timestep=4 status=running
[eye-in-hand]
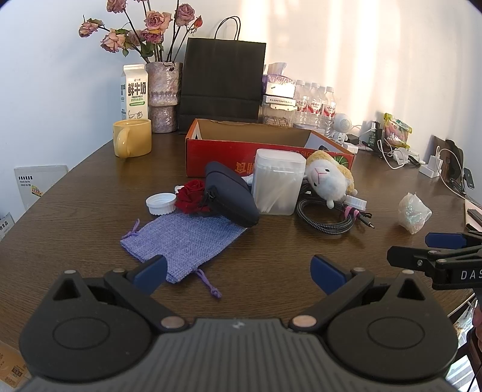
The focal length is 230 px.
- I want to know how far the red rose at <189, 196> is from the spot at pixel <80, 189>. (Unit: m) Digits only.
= 0.226
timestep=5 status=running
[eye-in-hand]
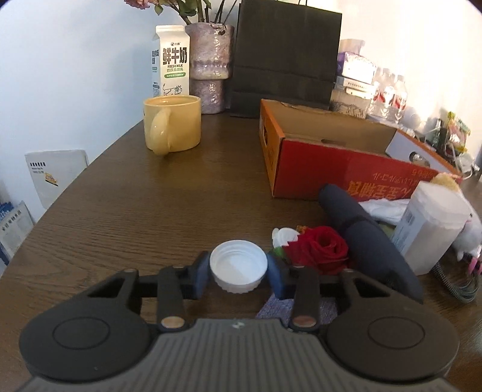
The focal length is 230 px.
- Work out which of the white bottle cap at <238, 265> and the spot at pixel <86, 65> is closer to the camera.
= white bottle cap at <238, 265>
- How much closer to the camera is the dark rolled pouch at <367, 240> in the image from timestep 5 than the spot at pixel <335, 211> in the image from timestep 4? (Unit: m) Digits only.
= 0.216
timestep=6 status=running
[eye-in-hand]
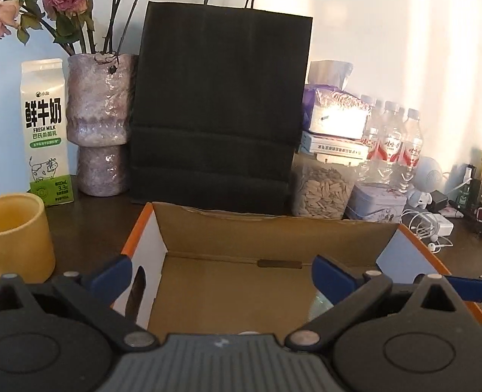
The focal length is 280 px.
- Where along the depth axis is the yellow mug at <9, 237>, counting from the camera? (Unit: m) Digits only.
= 0.200
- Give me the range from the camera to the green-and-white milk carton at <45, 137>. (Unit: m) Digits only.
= 0.348
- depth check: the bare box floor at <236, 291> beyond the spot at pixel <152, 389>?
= Yes
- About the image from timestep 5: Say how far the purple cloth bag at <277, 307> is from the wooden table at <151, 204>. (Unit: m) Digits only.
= 0.168
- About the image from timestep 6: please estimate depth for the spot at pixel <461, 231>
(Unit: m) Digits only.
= 0.524
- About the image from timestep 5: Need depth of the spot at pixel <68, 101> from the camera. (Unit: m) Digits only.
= 0.592
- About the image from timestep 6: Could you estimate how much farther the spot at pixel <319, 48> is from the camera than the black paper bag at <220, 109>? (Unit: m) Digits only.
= 0.073
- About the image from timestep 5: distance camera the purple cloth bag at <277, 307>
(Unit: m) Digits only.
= 0.141
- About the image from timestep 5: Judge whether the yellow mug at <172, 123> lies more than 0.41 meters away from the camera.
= No
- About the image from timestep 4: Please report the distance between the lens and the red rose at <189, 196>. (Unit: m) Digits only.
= 0.283
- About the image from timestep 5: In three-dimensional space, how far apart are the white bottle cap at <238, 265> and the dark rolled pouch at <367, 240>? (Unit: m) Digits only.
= 0.088
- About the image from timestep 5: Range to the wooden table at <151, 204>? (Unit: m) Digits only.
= 0.233
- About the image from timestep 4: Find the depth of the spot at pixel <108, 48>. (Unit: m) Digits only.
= 0.444
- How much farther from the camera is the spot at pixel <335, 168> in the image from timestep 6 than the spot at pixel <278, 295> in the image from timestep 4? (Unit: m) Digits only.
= 0.259
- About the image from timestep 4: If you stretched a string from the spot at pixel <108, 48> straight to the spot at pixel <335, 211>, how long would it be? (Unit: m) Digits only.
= 0.697
